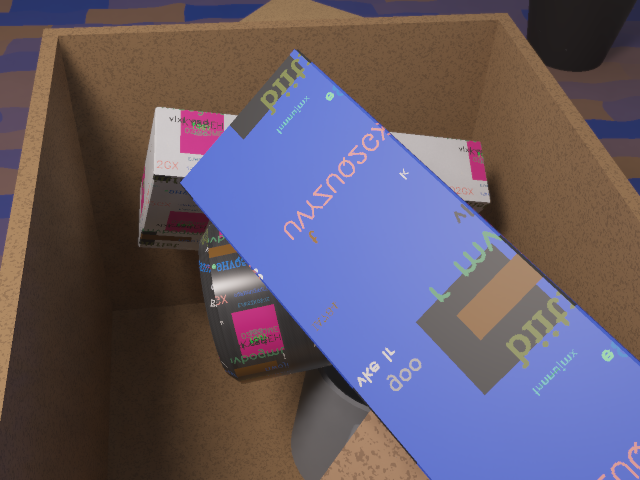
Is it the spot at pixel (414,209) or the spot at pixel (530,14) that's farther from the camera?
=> spot at pixel (530,14)
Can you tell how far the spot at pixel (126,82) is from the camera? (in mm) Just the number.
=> 433
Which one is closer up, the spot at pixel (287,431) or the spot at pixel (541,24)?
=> spot at pixel (287,431)
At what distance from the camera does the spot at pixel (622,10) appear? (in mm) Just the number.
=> 787
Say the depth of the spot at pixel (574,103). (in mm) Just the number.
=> 794
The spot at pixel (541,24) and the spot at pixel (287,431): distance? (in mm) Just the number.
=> 544
